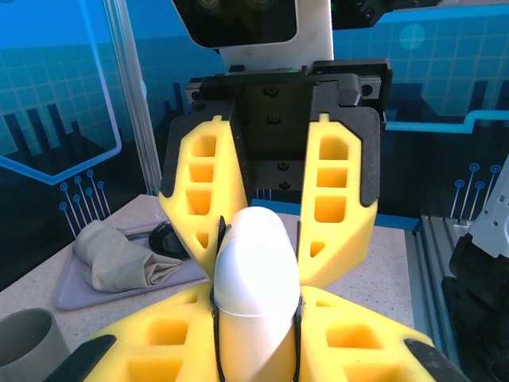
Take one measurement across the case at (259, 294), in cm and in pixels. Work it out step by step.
True span ~ 2.1 cm
Opposite edges: (213, 294), (300, 294)
Span in pixels = 300 - 213 = 87 px
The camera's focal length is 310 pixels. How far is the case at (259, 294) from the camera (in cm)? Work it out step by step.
Distance = focal length * true span / span in pixels = 310 * 2.1 / 87 = 7.5 cm
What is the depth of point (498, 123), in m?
0.58
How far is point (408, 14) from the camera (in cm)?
55.8
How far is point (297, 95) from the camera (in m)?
0.13
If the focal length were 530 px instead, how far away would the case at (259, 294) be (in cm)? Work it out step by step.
Distance = focal length * true span / span in pixels = 530 * 2.1 / 87 = 12.8 cm
